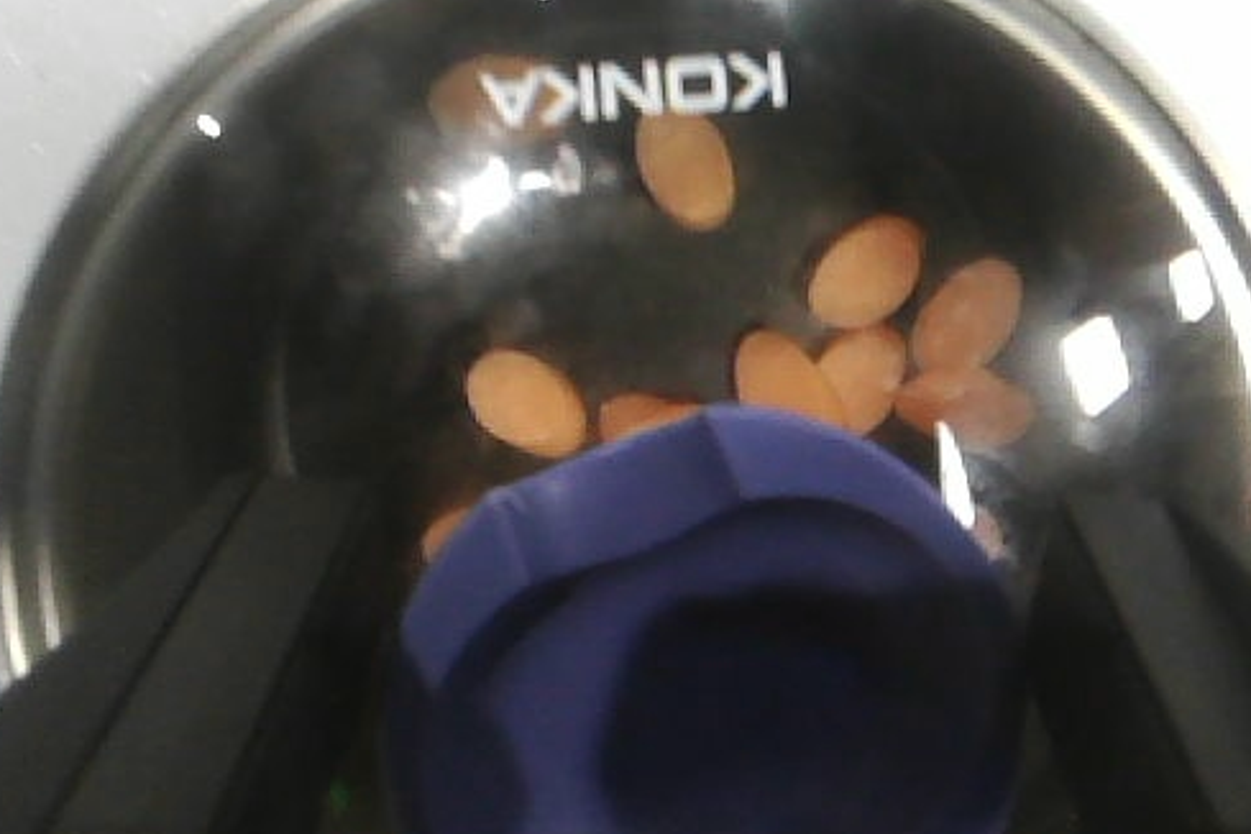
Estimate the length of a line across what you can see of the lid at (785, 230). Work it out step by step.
Physical span ≈ 16.8 cm
Edge pixels: (31, 294), (1222, 194)
Span in the image = sqrt((1222 - 31)^2 + (294 - 194)^2) = 1195 px
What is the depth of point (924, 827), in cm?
10.1
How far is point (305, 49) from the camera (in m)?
0.177
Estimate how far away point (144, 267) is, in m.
0.168
